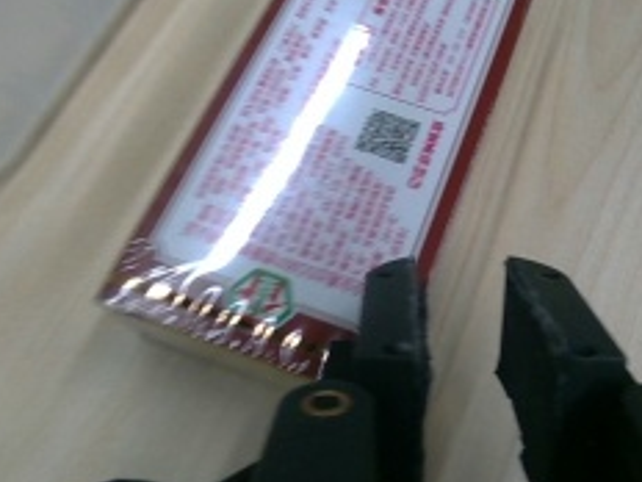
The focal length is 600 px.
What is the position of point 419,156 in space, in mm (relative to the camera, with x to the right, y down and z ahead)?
(21, -18, 127)

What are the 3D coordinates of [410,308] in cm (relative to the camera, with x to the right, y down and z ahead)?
(1.3, 1.0, 8.4)

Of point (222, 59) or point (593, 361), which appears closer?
point (593, 361)

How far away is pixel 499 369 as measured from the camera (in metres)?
0.107

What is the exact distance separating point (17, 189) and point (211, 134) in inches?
2.34

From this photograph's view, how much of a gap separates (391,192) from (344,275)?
0.024 meters

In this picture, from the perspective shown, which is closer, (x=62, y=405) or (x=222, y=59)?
(x=62, y=405)

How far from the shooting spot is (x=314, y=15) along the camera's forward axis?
144 mm

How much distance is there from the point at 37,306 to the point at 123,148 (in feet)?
0.145

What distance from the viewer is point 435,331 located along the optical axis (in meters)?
0.136

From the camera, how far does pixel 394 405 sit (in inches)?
2.96

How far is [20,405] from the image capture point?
0.139 meters

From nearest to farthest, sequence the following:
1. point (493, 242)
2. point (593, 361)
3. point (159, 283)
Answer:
point (593, 361), point (159, 283), point (493, 242)

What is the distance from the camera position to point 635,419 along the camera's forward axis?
0.062 m

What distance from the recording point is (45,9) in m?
0.181

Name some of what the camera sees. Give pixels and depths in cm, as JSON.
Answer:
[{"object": "box", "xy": [327, 164], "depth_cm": 12.7}]

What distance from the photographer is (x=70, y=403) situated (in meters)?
0.138

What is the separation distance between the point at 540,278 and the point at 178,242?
7.0 cm
